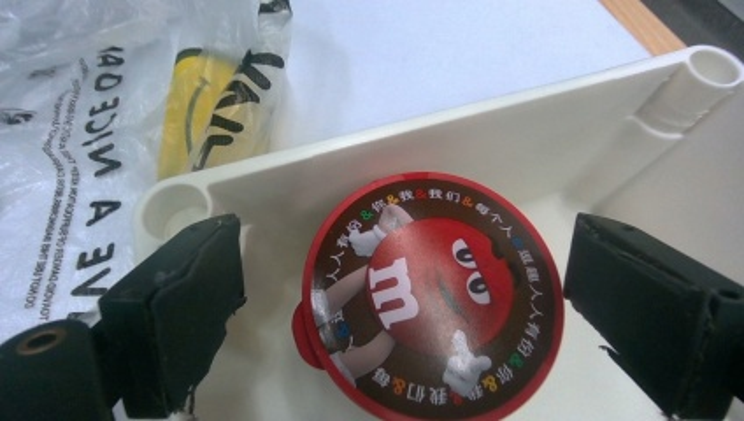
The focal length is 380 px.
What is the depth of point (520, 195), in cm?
17.5
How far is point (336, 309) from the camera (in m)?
0.09
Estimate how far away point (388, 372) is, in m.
0.08
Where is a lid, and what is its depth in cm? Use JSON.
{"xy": [427, 323], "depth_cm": 8.7}
